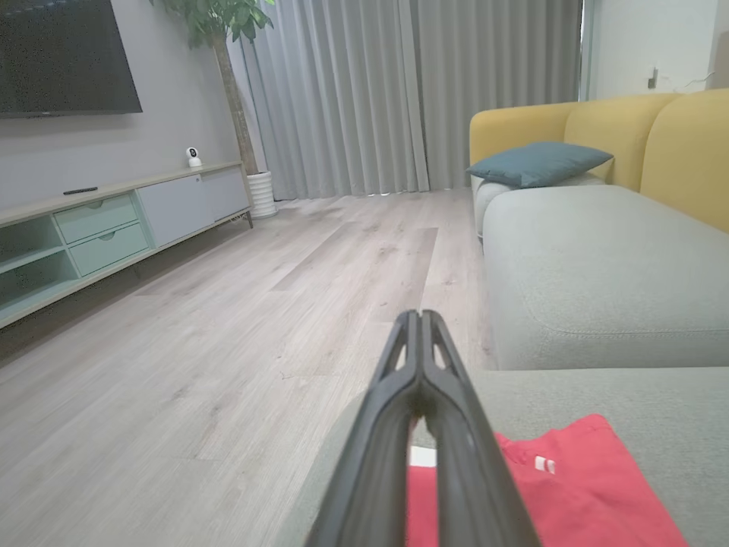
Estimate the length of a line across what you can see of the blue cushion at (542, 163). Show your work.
Real size ≈ 61.6 cm
Opposite edges: (472, 174), (610, 154)
Apparent size = √((610 − 472)² + (174 − 154)²) = 139 px
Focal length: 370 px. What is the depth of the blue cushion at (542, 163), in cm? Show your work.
Distance from the camera = focal length × real size ÷ apparent size = 370 × 61.6 ÷ 139 = 164.0 cm
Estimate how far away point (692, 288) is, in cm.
61.2
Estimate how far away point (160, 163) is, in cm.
245.5
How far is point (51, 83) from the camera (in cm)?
166.8
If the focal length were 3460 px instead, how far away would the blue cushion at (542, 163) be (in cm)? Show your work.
Distance from the camera = focal length × real size ÷ apparent size = 3460 × 61.6 ÷ 139 = 1533.4 cm
